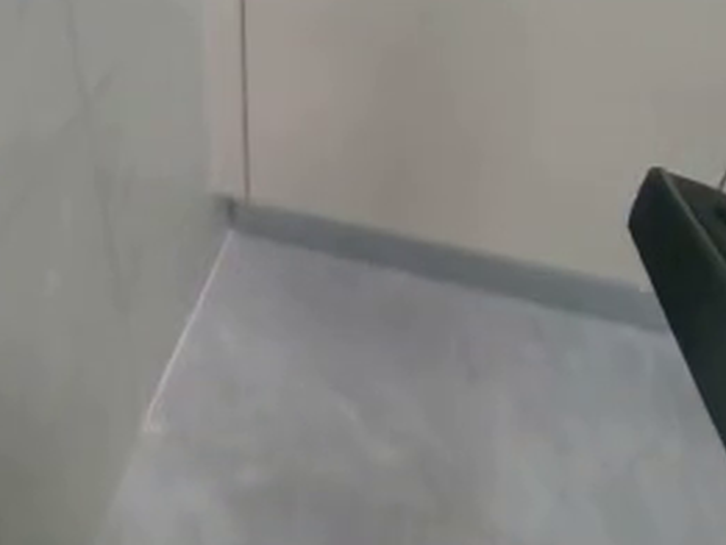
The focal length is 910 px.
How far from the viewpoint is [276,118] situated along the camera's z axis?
76.9cm

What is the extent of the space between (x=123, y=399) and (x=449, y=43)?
1.248ft

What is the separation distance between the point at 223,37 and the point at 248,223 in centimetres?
27.0

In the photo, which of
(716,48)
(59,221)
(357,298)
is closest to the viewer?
(59,221)

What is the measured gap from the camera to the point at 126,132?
61.7 centimetres

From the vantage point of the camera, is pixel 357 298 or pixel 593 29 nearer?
pixel 593 29

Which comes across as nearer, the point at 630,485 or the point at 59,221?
the point at 59,221

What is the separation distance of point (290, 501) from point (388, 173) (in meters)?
0.294

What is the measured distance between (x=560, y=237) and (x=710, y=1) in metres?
0.249

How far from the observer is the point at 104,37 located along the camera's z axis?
0.547 meters

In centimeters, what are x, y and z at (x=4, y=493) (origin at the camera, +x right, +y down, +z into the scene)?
(-22.4, 13.8, 54.4)

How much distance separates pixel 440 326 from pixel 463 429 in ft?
0.377

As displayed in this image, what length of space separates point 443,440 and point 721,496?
247 millimetres

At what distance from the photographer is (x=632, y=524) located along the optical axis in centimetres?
81.7

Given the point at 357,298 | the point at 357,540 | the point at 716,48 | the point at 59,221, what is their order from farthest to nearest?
the point at 357,298, the point at 357,540, the point at 716,48, the point at 59,221

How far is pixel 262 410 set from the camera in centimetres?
81.9

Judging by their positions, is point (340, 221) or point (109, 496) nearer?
point (109, 496)

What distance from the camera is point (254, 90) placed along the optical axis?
75.2cm

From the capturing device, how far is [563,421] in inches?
34.37

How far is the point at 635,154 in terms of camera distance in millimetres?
741

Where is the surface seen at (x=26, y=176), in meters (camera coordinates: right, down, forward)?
(-0.192, -0.055, 0.492)

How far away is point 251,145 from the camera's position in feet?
2.620

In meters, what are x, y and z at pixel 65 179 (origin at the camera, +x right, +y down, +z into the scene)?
(-0.185, -0.058, 0.541)
